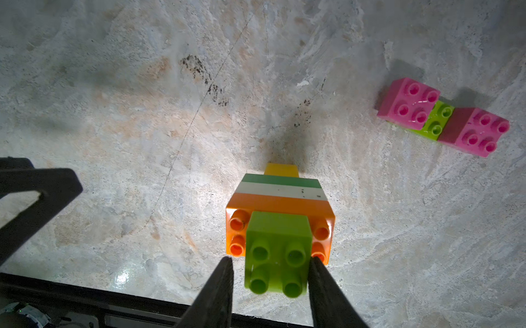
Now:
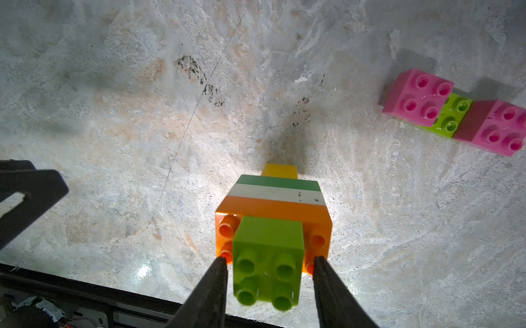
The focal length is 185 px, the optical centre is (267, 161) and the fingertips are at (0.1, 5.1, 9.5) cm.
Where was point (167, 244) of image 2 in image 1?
[166, 243]
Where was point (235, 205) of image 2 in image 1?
[244, 201]
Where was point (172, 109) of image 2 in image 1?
[175, 107]
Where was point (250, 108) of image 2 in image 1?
[254, 109]
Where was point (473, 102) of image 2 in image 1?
[455, 109]
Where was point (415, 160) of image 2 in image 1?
[404, 160]
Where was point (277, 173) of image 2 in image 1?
[279, 171]
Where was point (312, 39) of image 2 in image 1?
[314, 46]
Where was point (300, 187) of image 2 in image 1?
[303, 185]
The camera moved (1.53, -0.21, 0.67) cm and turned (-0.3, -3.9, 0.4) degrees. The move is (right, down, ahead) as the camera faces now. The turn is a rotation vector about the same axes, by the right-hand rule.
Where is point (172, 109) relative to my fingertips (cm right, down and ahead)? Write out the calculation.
Same point in image 1: (175, 107)
Lens distortion: small
Corrected for the turn = (175, 107) rotated by (0.3, 3.9, -0.4) degrees = (190, 108)
Shift in x = 190 - 172 = 18 px
Pixels from centre = 190 - 267 = -77 px
Depth = (focal length × move right - pixels from centre × move ahead) / shift = (185 × 1.53 - (-77) × 0.67) / 18 = (283.05 - (-51.59)) / 18 = 334.64 / 18 = 18.6 cm
Right of the camera ≈ -9.6 cm
Down from the camera ≈ -4.9 cm
Offset = (right, down, depth) - fingertips = (-9.6, -4.9, 18.6) - (0.1, 5.1, 9.5) = (-9.7, -10.0, 9.1) cm
Would closing now pinch that exact spot? no
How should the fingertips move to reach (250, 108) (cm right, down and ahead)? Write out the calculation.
Same point in image 1: (254, 109)
Lens distortion: small
Corrected for the turn = (254, 109) rotated by (0.3, 3.9, -0.4) degrees = (266, 108)
Shift in x = 266 - 250 = 16 px
Pixels from centre = 266 - 267 = -1 px
Depth = (focal length × move right - pixels from centre × move ahead) / shift = (185 × 1.53 - (-1) × 0.67) / 16 = (283.05 - (-0.67)) / 16 = 283.72 / 16 = 17.7 cm
Right of the camera ≈ -1.6 cm
Down from the camera ≈ -4.8 cm
Offset = (right, down, depth) - fingertips = (-1.6, -4.8, 17.7) - (0.1, 5.1, 9.5) = (-1.7, -9.9, 8.2) cm
Would closing now pinch that exact spot? no
